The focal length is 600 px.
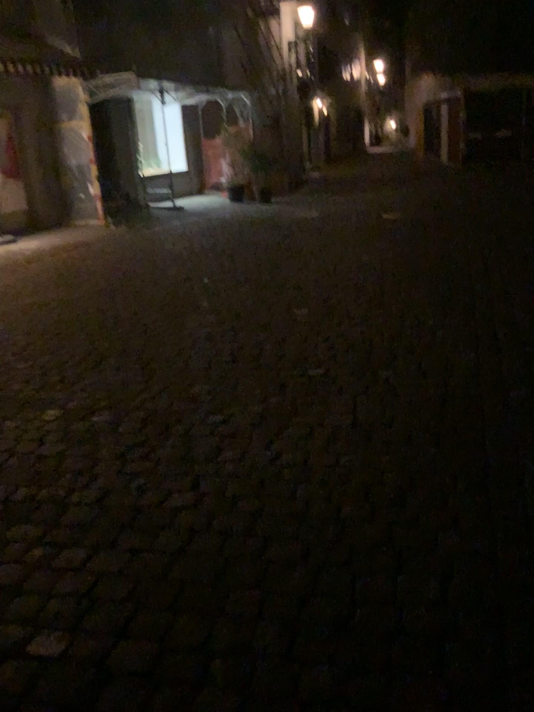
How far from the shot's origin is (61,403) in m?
3.52

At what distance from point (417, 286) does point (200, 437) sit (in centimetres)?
273

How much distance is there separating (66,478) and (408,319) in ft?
8.28

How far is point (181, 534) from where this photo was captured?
2.23 metres

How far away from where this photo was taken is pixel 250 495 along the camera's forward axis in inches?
95.4

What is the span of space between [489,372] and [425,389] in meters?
0.39

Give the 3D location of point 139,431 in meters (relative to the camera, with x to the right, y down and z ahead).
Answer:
(-0.65, 0.43, 3.06)

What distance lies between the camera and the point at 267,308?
4.85m

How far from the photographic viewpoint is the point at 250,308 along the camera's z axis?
4.91m

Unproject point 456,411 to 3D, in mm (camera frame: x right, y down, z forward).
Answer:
(912, 304, 2854)

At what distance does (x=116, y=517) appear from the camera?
7.83ft

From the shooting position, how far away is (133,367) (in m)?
3.94

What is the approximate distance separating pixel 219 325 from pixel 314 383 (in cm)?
142

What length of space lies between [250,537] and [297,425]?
838mm

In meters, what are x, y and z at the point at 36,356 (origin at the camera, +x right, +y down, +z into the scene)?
(-1.69, 0.06, 4.39)

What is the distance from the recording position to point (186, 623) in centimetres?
182

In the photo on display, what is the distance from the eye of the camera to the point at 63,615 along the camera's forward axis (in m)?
1.91
